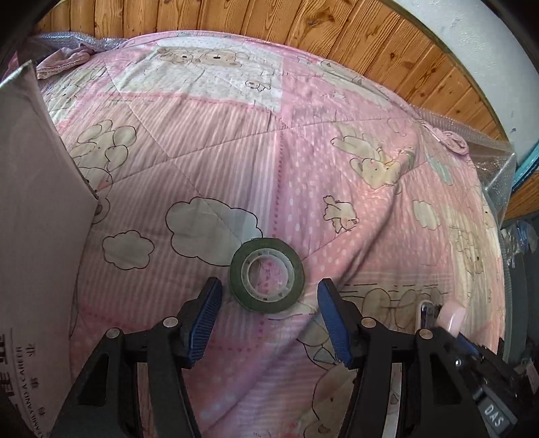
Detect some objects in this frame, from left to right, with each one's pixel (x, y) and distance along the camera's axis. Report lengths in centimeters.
- pink patterned quilt: [194, 147], 15.9 cm
- green tape roll: [251, 251], 13.1 cm

